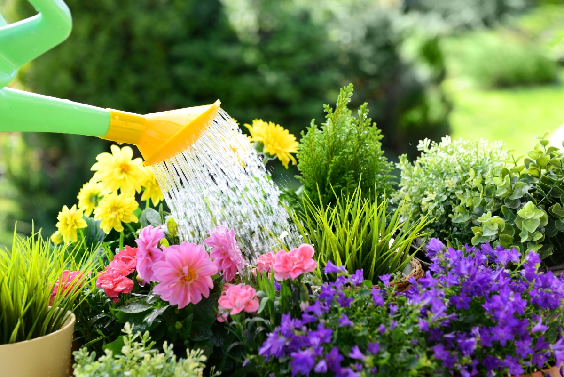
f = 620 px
Before I go further, how long is the yellow sprinkler head seen at (160, 130), in cm? A rough figure will do. -> Best guess, 16 cm.
The dense green bush seen at (343, 154) width, in cm? A rough figure will do. -> Just about 15 cm.
How far should the jaws open to grab the yellow chrysanthemum seen at (119, 170), in cm? A rough figure will do. -> Maybe 8 cm.
